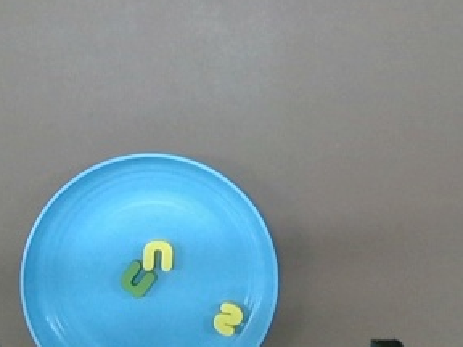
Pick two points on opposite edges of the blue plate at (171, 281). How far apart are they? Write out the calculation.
Actual size ≈ 19.9 cm
Endpoints: (21, 281), (277, 281)
Apparent size = 277 - 21 = 256 px
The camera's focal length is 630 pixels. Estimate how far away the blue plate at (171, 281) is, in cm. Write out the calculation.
Distance from the camera = focal length × actual size / apparent size = 630 × 19.9 / 256 = 49.0 cm
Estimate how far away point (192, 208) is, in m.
0.501
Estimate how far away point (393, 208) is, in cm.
51.4
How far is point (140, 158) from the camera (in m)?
0.485
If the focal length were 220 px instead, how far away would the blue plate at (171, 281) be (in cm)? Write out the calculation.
Distance from the camera = focal length × actual size / apparent size = 220 × 19.9 / 256 = 17.1 cm
